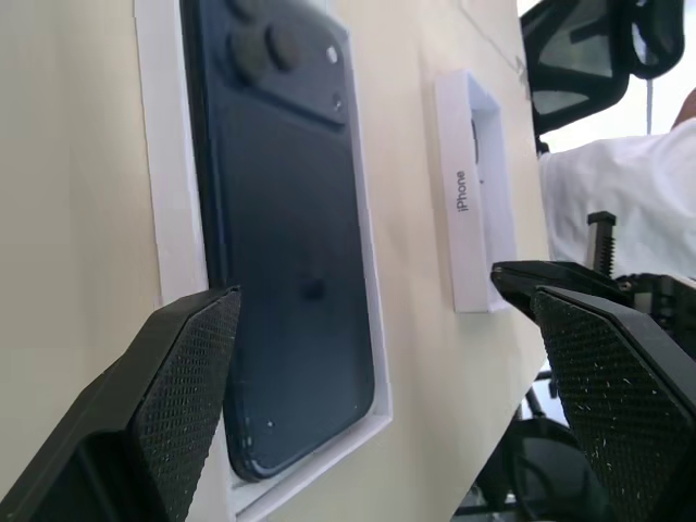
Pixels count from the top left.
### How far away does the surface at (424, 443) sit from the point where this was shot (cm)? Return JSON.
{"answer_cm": 25.4}

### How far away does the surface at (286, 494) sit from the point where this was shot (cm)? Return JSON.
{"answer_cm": 13.0}

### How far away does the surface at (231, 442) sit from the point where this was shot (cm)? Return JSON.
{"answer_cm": 11.6}

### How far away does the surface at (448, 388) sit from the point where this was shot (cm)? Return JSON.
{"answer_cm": 29.6}

